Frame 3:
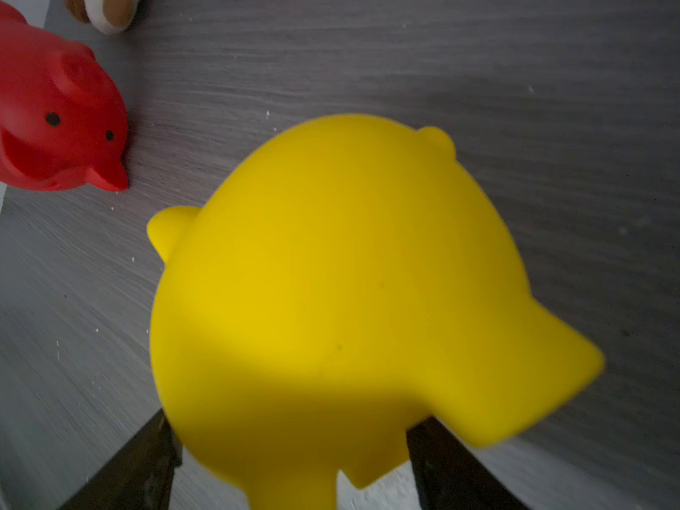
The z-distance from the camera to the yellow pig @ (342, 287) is 6.3 centimeters.
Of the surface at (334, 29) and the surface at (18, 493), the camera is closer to the surface at (334, 29).
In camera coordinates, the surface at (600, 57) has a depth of 12.8 centimeters.
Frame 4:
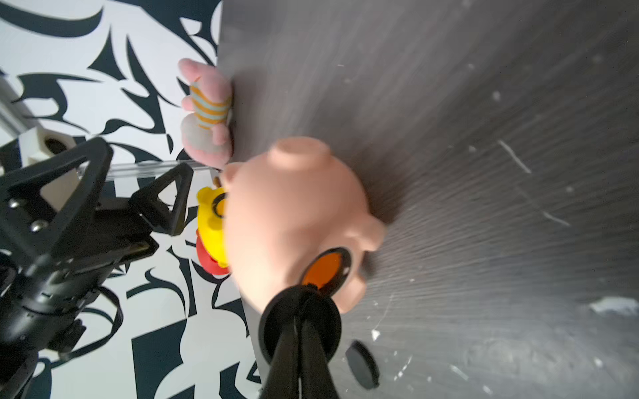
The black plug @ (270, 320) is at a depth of 8.6 centimeters.
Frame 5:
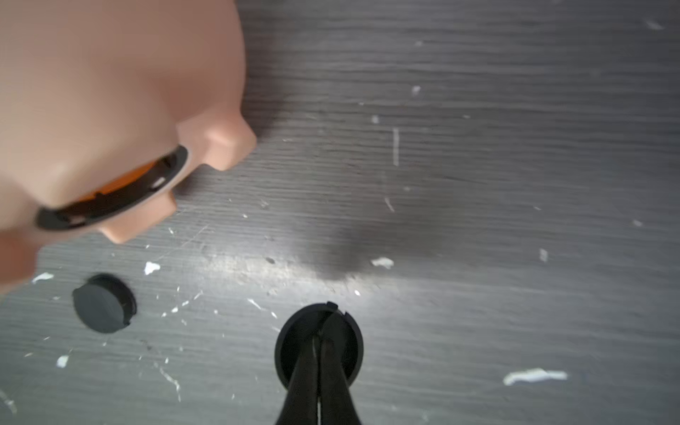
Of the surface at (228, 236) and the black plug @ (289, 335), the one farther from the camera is the surface at (228, 236).
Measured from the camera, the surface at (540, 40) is 10.1 centimeters away.
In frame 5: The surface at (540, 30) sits 10.0 centimeters from the camera.
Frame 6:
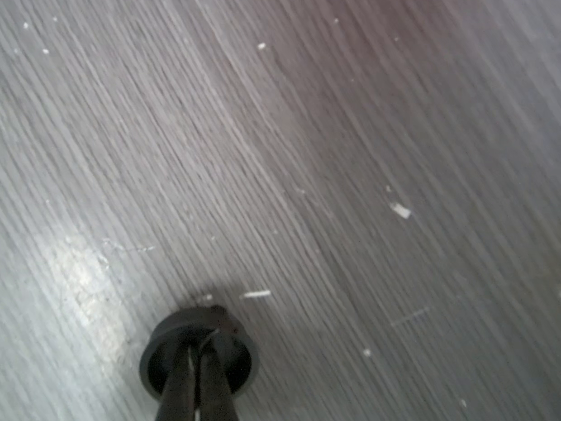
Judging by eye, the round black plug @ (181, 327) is 8.7 centimeters from the camera.
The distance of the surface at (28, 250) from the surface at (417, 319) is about 13.3 centimeters.
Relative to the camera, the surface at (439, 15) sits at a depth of 11.8 centimeters.
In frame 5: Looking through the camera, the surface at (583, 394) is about 14.0 centimeters away.
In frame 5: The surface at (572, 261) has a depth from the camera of 12.2 centimeters.
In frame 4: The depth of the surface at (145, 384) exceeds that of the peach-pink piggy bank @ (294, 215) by 46.3 centimeters.
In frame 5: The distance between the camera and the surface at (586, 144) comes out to 10.9 centimeters.
